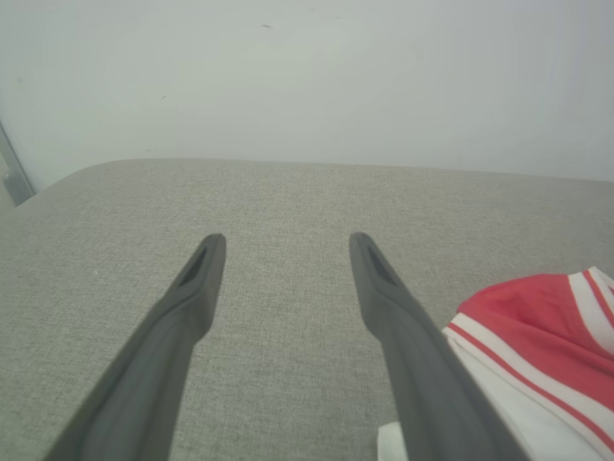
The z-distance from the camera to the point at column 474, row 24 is 48.6 centimeters.
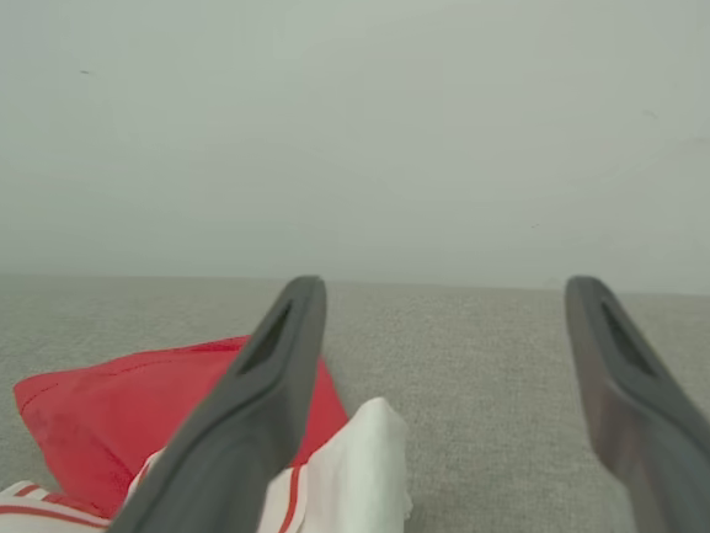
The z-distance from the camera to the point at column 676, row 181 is 56.2 centimeters.
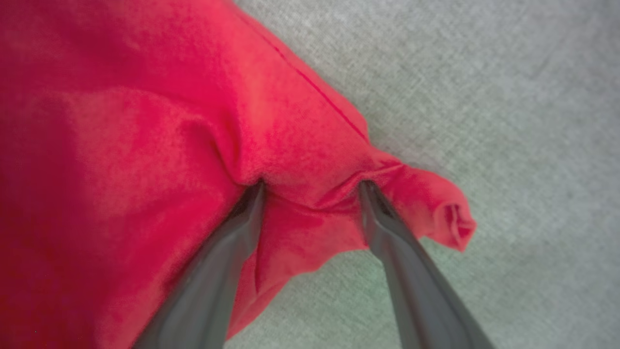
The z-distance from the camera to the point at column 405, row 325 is 6.2 centimeters.
